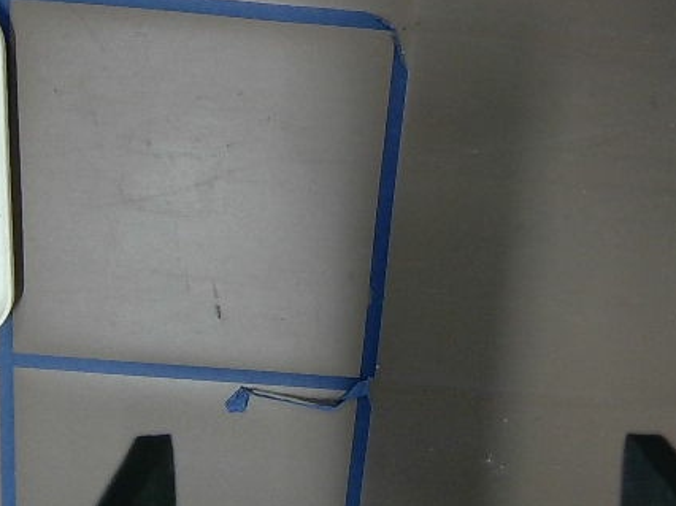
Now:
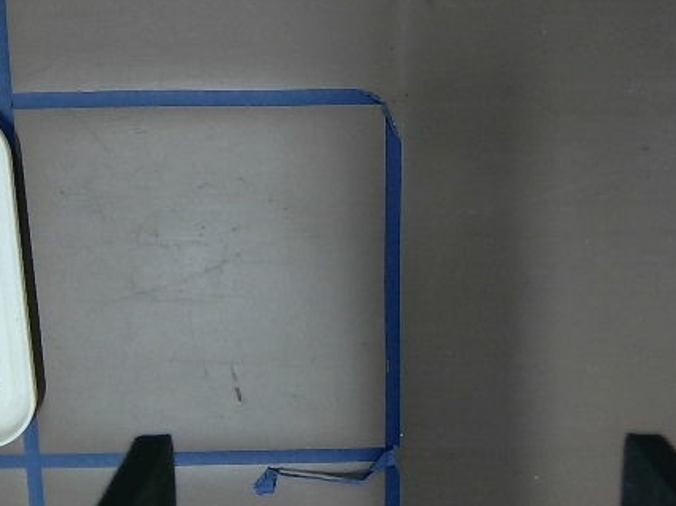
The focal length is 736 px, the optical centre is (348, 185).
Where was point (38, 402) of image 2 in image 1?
[15, 300]
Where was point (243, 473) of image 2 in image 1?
[216, 390]
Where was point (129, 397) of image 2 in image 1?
[108, 304]
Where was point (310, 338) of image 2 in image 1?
[295, 263]
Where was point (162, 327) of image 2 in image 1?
[147, 237]
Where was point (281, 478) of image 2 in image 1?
[254, 398]
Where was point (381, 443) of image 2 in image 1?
[356, 373]
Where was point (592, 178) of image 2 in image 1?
[597, 128]
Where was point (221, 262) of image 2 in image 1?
[212, 177]
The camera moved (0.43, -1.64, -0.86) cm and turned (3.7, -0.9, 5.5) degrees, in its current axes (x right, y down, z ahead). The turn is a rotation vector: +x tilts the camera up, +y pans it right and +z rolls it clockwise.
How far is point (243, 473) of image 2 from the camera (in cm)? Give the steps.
Match in image 1: (216, 390)
Lens distortion: small
Corrected for the turn = (216, 390) rotated by (-3.7, 0.9, -5.5) degrees = (248, 453)
Shift in y = 453 - 473 = -20 px
Pixels from centre = 453 - 185 = 268 px
Depth = (focal length * move down - pixels from centre * move ahead) / shift = (736 * (-1.64) - 268 * (-0.86)) / (-20) = (-1207.04 - (-230.48)) / (-20) = -976.56 / (-20) = 48.8 cm
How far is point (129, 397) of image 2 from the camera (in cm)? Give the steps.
Match in image 1: (108, 304)
Lens distortion: small
Corrected for the turn = (108, 304) rotated by (-3.7, 0.9, -5.5) degrees = (132, 375)
Shift in y = 375 - 397 = -22 px
Pixels from centre = 375 - 185 = 190 px
Depth = (focal length * move down - pixels from centre * move ahead) / shift = (736 * (-1.64) - 190 * (-0.86)) / (-22) = (-1207.04 - (-163.4)) / (-22) = -1043.64 / (-22) = 47.4 cm
